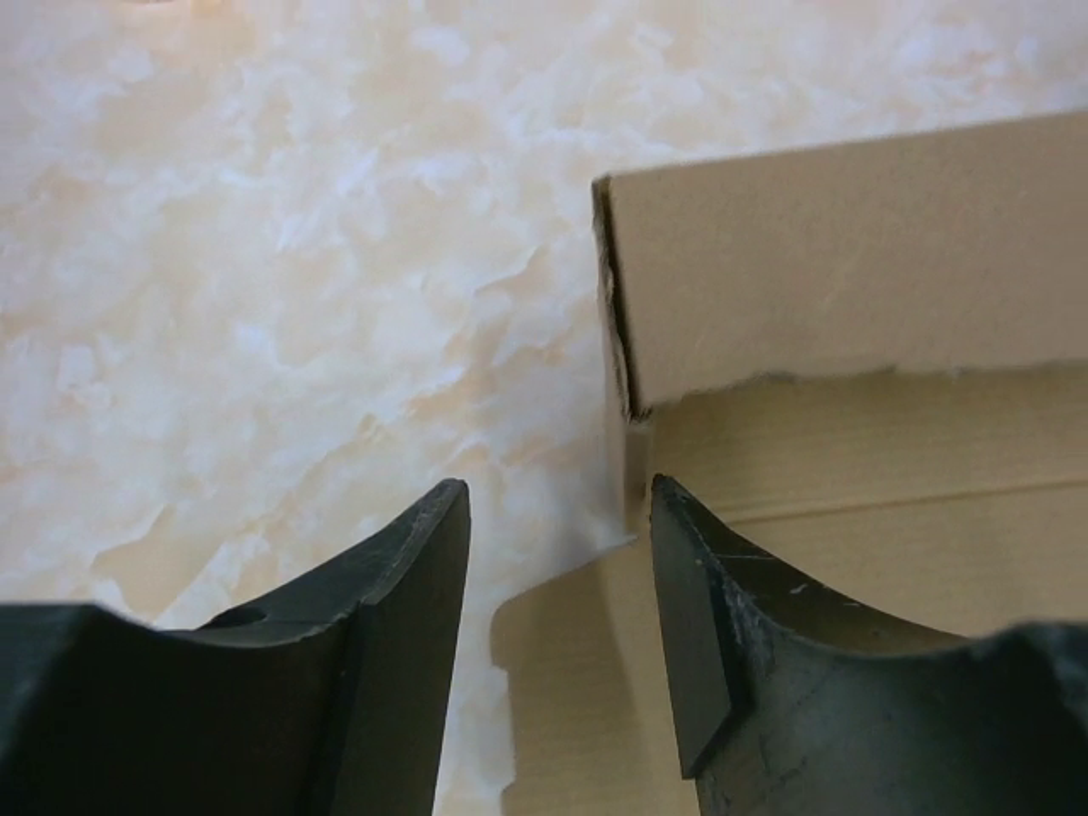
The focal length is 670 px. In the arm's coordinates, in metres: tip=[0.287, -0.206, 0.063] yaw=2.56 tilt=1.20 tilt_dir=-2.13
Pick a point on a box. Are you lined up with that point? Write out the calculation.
Box: pixel (847, 339)
Going straight down, the gripper lands at: (572, 529)
Gap right in the picture ~ 0.051 m
Gap up in the picture ~ 0.015 m
Picture right, in the arm's axes = (cos(yaw), sin(yaw)) = (cos(2.56), sin(2.56)) = (-0.836, 0.549)
Picture up, in the arm's axes = (-sin(yaw), cos(yaw)) = (-0.549, -0.836)
Move = gap right * picture right + gap up * picture up = 0.051 * (-0.836, 0.549) + 0.015 * (-0.549, -0.836) = (-0.051, 0.015) m
New position = tip + move = (0.287, -0.206) + (-0.051, 0.015) = (0.236, -0.191) m
Distance to move = sqrt((-0.051)**2 + 0.015**2) = 0.053 m
Lined up (within 0.02 m)? 0.053 >= 0.02, so no
